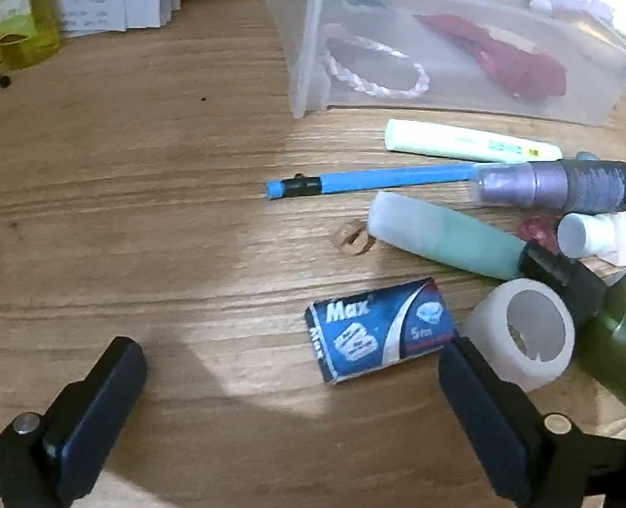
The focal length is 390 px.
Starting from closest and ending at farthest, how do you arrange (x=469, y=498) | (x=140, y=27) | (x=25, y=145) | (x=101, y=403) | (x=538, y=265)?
1. (x=101, y=403)
2. (x=469, y=498)
3. (x=538, y=265)
4. (x=25, y=145)
5. (x=140, y=27)

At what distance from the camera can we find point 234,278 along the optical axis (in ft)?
0.451

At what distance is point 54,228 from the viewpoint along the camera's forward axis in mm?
137

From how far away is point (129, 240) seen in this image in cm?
13.9

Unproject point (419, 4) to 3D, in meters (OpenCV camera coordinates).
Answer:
(0.049, -0.109, 0.144)

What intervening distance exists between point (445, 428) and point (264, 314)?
7.4cm

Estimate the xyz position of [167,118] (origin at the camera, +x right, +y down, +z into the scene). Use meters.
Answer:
(-0.072, -0.068, 0.179)

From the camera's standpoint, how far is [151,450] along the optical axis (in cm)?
10.2

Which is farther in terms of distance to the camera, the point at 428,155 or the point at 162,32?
the point at 162,32

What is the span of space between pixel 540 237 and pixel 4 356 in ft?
0.755

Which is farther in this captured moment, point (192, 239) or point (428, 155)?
point (428, 155)

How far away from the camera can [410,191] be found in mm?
171

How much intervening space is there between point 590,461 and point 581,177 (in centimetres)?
13.8

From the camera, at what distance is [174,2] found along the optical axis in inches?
9.44

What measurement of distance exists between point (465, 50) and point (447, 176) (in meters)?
0.069

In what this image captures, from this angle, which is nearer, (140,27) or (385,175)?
(385,175)

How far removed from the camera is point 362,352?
0.121 meters

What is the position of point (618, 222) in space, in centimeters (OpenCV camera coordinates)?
(16.4, -1.4, 16.3)

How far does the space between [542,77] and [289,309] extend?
0.671 ft

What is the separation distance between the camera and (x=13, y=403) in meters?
0.098

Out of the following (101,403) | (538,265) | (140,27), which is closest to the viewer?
(101,403)

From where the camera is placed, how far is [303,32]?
150 millimetres

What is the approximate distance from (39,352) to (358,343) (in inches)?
4.35
